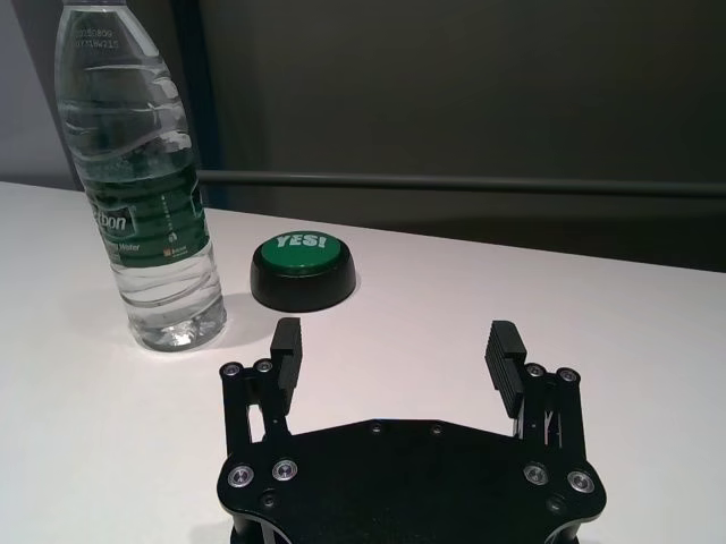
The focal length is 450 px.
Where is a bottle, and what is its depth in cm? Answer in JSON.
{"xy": [117, 95], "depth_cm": 22.3}
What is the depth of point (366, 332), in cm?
31.8
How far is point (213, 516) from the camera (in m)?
0.202
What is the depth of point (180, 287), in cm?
28.2
